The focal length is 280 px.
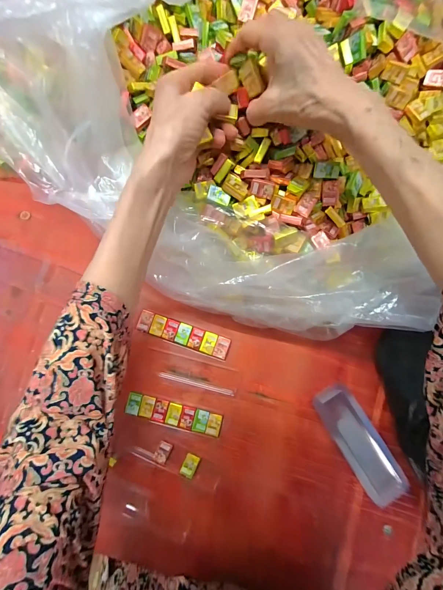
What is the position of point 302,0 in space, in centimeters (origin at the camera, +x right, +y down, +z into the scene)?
(9.4, -34.3, 32.6)

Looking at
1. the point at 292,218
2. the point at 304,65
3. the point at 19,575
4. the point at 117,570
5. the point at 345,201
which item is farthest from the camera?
the point at 117,570

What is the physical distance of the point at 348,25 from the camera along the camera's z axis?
0.976 ft

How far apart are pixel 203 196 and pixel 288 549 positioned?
43.3 cm

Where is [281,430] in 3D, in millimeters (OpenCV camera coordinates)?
(74, 169, 350)

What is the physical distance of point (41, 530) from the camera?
172 millimetres

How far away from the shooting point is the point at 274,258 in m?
0.298

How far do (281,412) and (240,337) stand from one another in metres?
0.107

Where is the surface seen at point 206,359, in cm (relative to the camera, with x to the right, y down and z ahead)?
(-1.9, 8.2, 35.7)

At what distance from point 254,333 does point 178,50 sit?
1.120 ft

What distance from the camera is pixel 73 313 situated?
0.215 metres

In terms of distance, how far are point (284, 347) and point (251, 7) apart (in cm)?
39.2

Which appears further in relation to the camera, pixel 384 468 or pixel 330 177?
pixel 384 468

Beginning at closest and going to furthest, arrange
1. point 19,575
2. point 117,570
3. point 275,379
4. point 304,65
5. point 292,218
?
1. point 19,575
2. point 304,65
3. point 292,218
4. point 275,379
5. point 117,570

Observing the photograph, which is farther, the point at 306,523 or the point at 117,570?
the point at 117,570

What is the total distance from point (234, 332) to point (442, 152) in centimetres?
33.8

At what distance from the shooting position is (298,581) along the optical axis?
0.338 meters

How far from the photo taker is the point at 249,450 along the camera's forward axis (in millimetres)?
348

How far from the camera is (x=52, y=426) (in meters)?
0.206

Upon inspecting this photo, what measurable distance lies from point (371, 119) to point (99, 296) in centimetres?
24.2

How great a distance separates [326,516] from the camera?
341 millimetres

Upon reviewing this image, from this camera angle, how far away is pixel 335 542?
1.109 feet

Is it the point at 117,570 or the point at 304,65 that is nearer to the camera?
the point at 304,65
